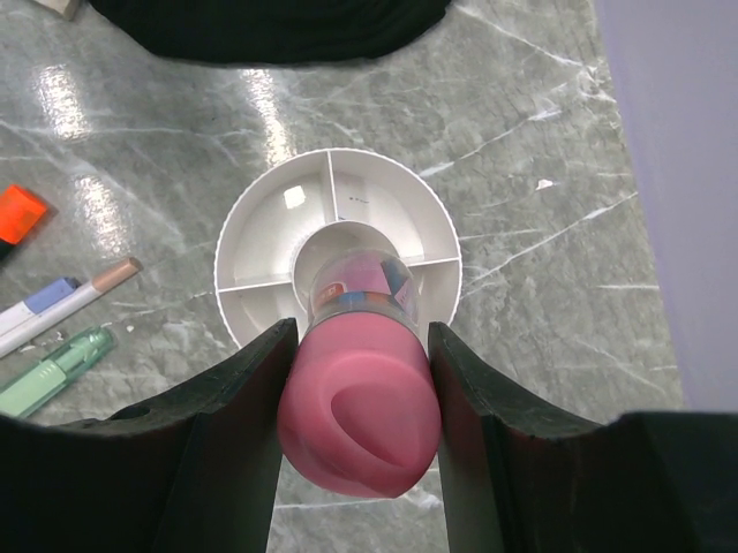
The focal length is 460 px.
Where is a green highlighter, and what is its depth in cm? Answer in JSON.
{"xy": [29, 391], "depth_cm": 31.4}
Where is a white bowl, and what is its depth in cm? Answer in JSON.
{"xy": [275, 213], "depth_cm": 35.2}
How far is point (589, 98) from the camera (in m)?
0.400
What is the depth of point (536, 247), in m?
0.399
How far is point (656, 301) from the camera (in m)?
0.427
